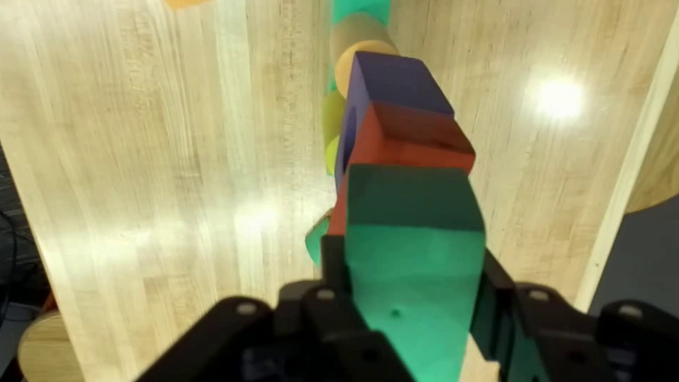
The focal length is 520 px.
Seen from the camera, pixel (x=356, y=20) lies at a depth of 33.0 cm.
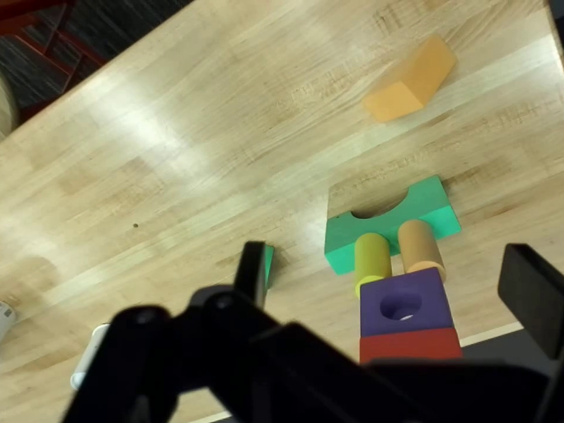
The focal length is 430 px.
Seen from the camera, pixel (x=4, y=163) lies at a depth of 58.7 cm.
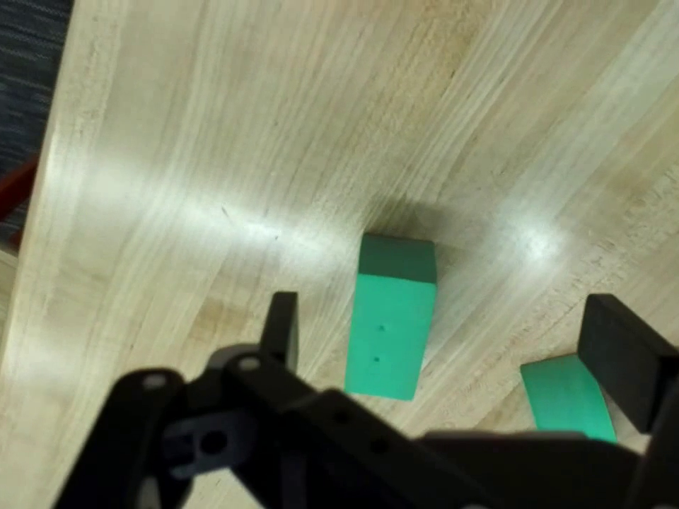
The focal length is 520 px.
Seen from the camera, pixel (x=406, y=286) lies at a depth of 23.7 cm.
